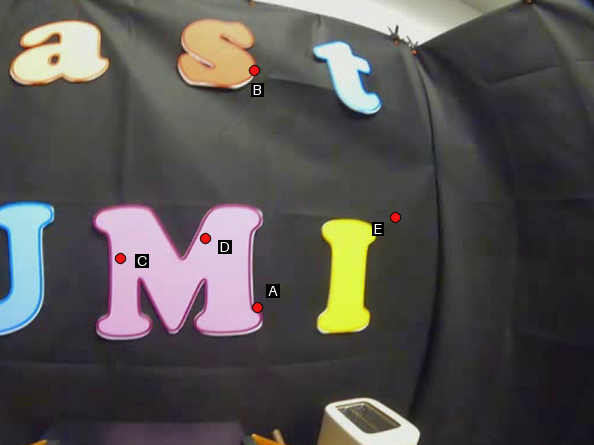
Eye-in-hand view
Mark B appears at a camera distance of 97.2 cm.
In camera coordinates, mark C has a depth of 70.2 cm.
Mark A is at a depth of 82.0 cm.
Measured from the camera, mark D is 79.3 cm away.
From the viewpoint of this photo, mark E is 106.0 cm away.
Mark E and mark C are 73.1 cm apart.
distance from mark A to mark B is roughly 69.9 cm
